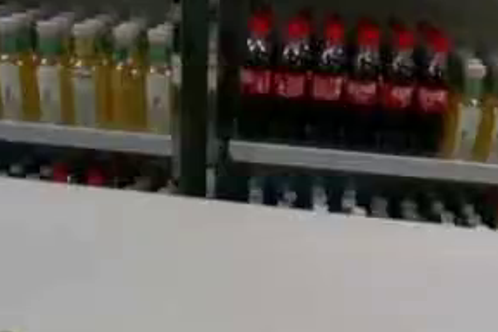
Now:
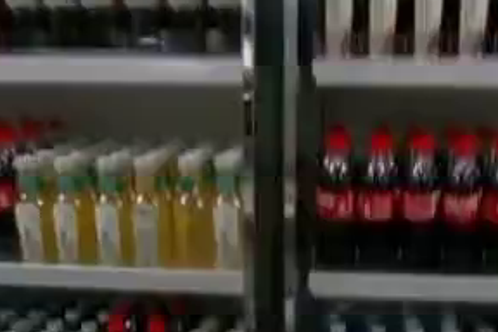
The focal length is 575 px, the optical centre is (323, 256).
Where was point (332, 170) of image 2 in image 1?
[253, 50]
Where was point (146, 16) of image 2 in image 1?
out of view
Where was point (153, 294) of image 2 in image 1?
[91, 151]
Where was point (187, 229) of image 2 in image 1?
[122, 94]
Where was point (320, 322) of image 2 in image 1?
[243, 183]
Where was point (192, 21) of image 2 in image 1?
out of view
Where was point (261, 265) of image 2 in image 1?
[187, 131]
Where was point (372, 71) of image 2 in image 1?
out of view
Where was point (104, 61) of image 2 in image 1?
out of view
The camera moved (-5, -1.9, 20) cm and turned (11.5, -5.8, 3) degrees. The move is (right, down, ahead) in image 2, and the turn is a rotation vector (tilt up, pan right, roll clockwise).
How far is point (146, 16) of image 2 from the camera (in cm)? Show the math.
Match in image 1: out of view, so can't triangulate
Depth ≈ 98.5 cm
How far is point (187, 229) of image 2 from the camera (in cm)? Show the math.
Match in image 1: (122, 94)
Lens distortion: small
Without the rotation = (122, 94) rotated by (-11.5, 5.8, -3) degrees = (186, 225)
Shift in y = 225 - 229 = -4 px, too small to triangulate
Depth ≈ 102.2 cm
